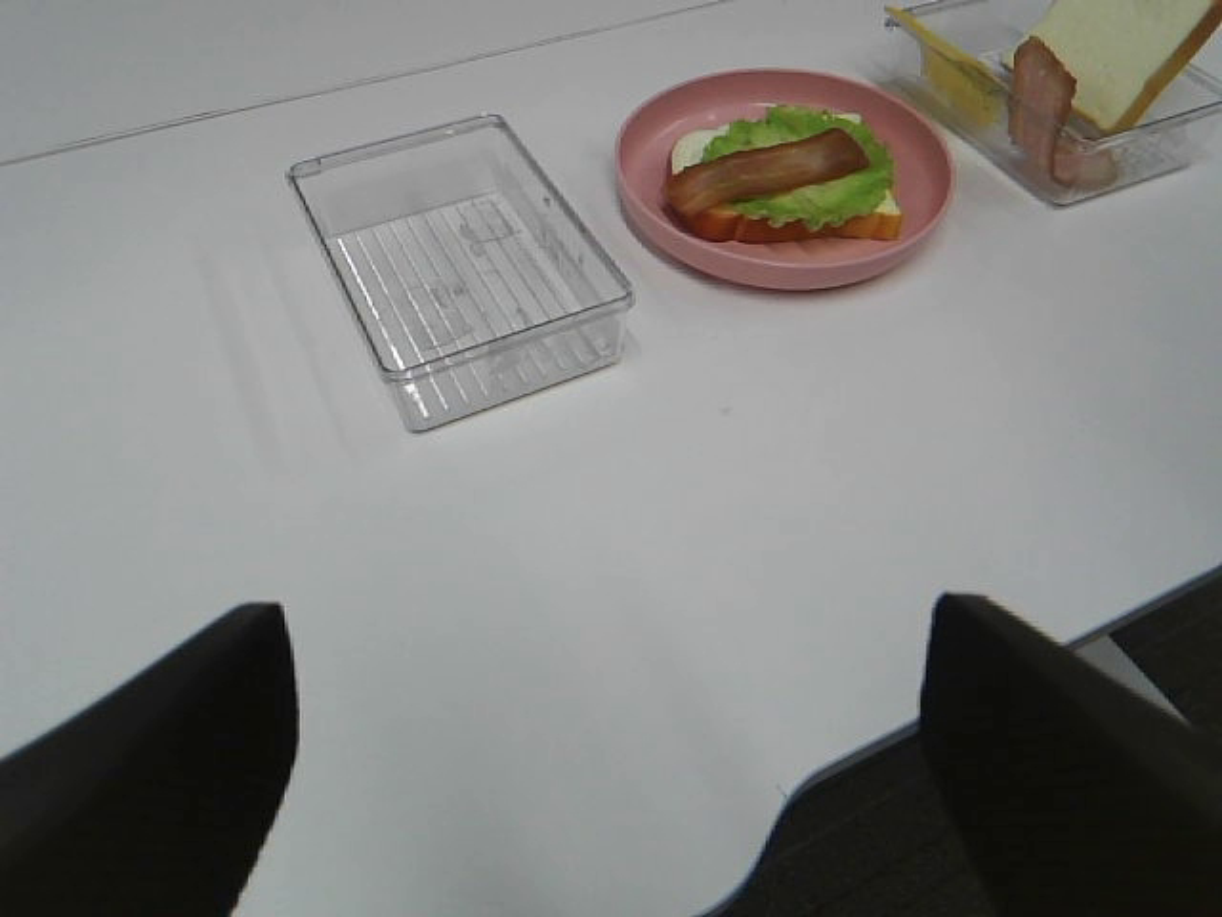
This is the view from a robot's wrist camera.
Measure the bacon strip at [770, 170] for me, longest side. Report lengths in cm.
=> Approximately 12.0cm
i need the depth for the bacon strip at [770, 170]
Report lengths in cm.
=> Approximately 56.0cm
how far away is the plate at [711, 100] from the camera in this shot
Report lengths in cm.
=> Approximately 64.3cm
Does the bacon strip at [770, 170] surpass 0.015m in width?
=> Yes
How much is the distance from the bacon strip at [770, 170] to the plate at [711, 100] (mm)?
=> Approximately 112mm
